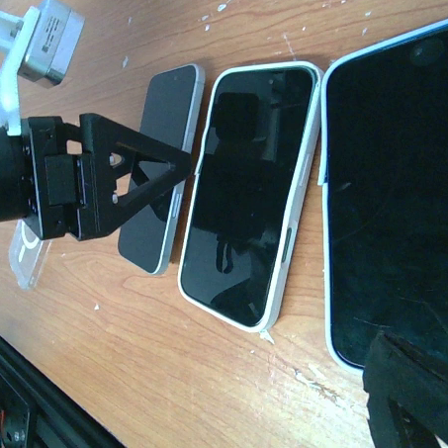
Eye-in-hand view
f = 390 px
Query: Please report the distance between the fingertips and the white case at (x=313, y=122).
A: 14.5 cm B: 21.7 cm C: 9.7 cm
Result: A: 14.5 cm
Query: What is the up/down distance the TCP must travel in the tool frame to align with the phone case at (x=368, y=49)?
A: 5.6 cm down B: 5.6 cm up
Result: B: 5.6 cm up
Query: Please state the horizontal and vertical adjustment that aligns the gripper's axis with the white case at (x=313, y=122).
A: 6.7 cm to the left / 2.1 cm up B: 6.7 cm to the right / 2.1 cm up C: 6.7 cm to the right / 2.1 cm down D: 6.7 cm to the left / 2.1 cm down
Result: B: 6.7 cm to the right / 2.1 cm up
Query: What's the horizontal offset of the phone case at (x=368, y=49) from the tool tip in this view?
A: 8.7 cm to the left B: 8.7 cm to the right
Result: B: 8.7 cm to the right
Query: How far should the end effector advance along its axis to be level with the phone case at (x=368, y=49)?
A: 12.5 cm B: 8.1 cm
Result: A: 12.5 cm
